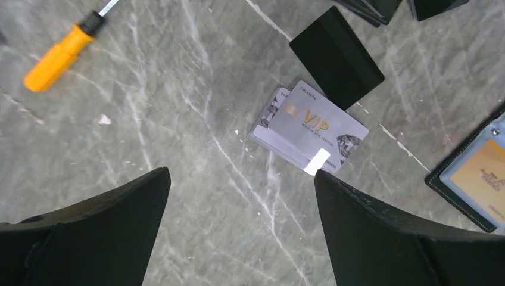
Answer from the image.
Q: If you were aiming the camera, would you swing it right or left to put the gold card at column 479, row 176 dead centre?
A: right
B: left
A: A
Q: If an object sitting exactly at the photo's centre swapped places with the gold card at column 479, row 176, which way would that object move, left or right?
A: left
B: right
A: B
